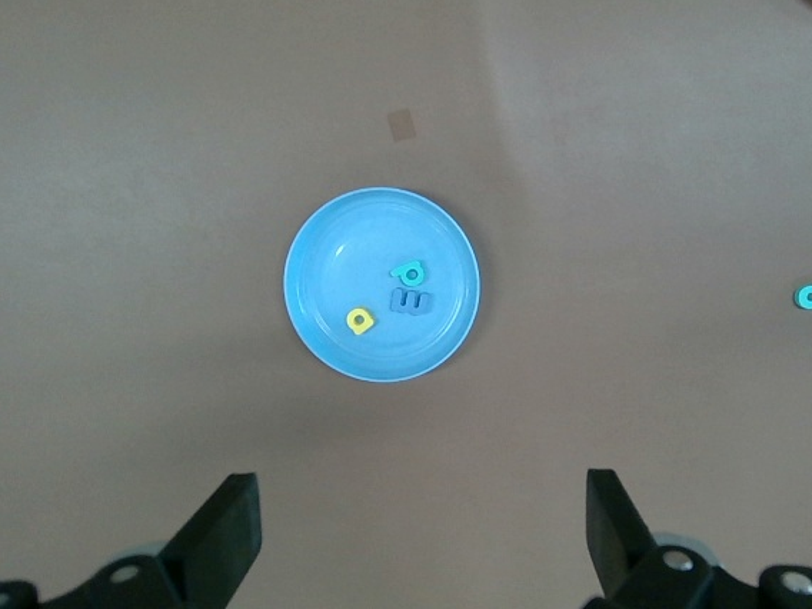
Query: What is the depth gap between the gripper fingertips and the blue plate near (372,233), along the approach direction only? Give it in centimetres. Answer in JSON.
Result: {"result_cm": 41.3}
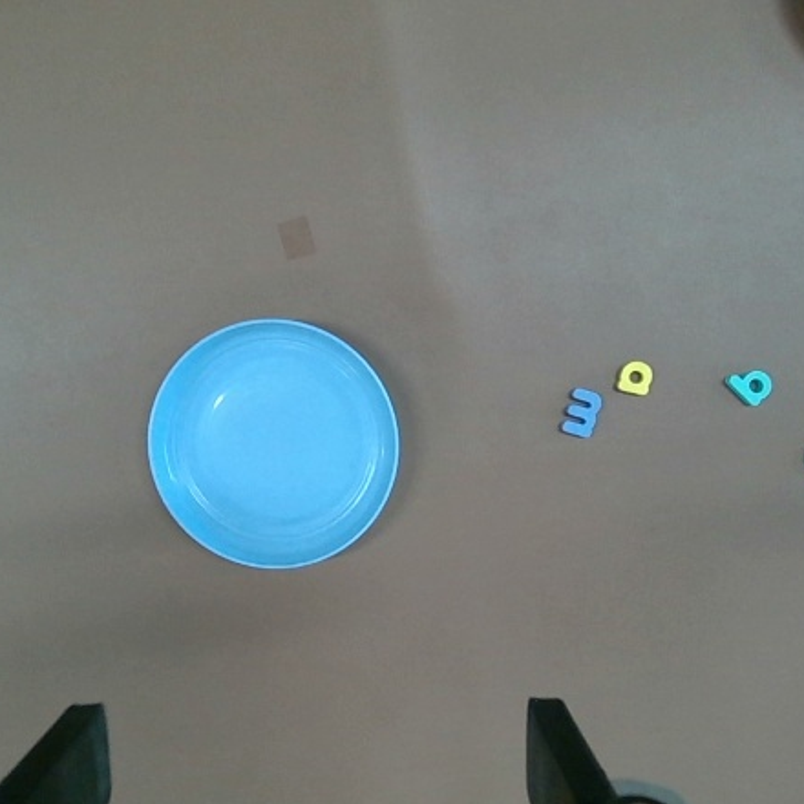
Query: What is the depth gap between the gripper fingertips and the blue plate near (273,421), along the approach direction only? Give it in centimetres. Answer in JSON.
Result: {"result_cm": 41.4}
